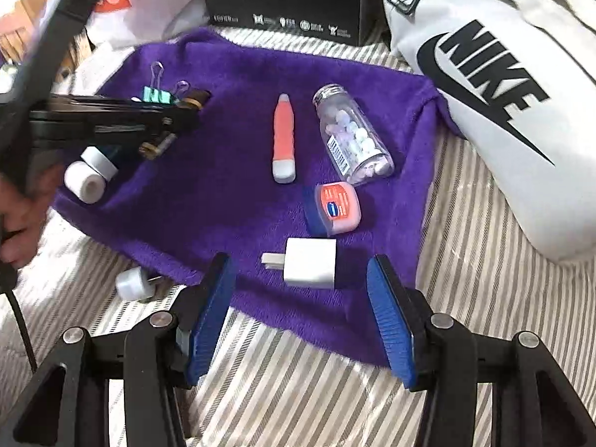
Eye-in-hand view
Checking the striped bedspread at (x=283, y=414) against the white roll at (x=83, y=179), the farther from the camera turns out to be the white roll.
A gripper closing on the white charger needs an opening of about 0.027 m.
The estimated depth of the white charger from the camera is 0.164 m.
